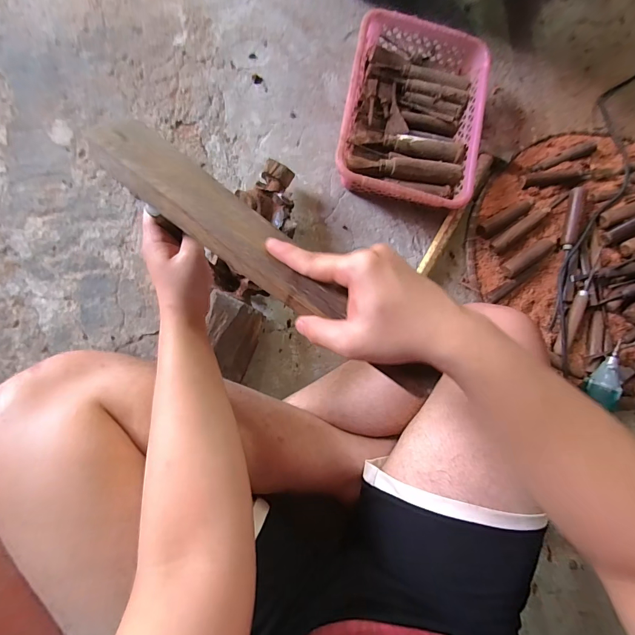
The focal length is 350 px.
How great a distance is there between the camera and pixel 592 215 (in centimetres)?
61.3

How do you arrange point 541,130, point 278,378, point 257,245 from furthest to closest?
point 541,130 → point 278,378 → point 257,245

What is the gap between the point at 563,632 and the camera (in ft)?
1.863

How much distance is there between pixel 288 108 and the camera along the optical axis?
616 millimetres

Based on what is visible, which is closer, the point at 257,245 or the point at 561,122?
the point at 257,245

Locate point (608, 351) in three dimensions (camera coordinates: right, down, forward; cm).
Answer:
(49.6, 5.8, 59.6)

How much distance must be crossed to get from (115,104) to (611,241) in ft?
2.938

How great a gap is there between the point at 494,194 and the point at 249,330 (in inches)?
19.29

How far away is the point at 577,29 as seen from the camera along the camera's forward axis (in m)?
0.658

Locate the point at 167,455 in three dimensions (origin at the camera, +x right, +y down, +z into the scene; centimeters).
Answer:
(-12.9, 11.9, 30.0)

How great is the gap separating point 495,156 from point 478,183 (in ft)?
0.161

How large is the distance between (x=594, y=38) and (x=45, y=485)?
3.477 ft

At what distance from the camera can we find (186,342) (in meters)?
0.340

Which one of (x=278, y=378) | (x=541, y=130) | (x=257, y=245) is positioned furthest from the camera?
(x=541, y=130)

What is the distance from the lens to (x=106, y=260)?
581 millimetres

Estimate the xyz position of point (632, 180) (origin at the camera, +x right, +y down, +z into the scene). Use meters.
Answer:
(0.573, -0.250, 0.636)

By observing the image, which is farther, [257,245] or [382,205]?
[382,205]

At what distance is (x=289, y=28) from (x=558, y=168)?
53.9 centimetres

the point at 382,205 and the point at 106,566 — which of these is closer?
the point at 106,566

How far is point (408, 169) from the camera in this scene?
1.861 feet

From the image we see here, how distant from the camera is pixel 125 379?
354 millimetres

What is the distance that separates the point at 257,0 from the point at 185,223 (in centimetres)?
59.0

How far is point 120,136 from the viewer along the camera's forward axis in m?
0.293
